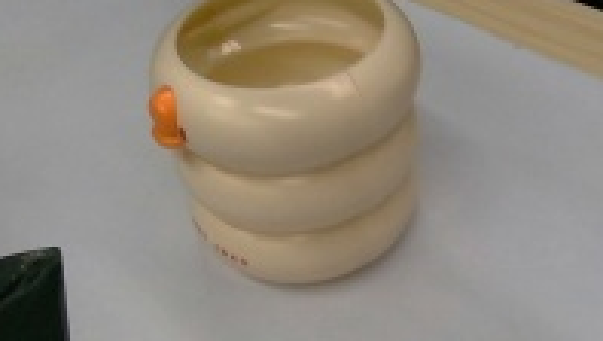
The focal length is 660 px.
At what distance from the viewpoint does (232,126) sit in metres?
0.223

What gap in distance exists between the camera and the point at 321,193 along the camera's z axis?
243 millimetres

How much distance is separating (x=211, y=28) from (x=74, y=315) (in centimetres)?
13.6

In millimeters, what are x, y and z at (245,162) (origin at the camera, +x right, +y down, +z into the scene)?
(-19, -2, 231)

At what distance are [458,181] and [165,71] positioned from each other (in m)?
0.154

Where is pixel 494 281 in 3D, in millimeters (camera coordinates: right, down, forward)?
(82, 47, 275)

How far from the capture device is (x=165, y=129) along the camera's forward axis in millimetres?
236

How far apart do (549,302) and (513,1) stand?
273 mm

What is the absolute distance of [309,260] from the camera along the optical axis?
265 millimetres

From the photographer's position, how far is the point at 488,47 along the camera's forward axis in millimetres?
399

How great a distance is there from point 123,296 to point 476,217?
6.43 inches

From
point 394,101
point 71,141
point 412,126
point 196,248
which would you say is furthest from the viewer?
point 71,141

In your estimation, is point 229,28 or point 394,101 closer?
point 394,101

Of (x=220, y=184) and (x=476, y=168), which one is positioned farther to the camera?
(x=476, y=168)

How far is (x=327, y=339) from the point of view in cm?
26.4

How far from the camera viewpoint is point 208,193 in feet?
0.836

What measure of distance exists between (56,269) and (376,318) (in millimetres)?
202

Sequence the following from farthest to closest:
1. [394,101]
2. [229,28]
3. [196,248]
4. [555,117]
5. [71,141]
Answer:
[71,141], [555,117], [196,248], [229,28], [394,101]

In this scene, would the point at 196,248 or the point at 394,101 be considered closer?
the point at 394,101

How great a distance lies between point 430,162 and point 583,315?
4.23 inches

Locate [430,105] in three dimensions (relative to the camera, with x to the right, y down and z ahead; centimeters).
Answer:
(7.1, -3.6, 36.5)

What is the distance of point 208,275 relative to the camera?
29.4 centimetres

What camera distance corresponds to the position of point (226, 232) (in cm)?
27.0
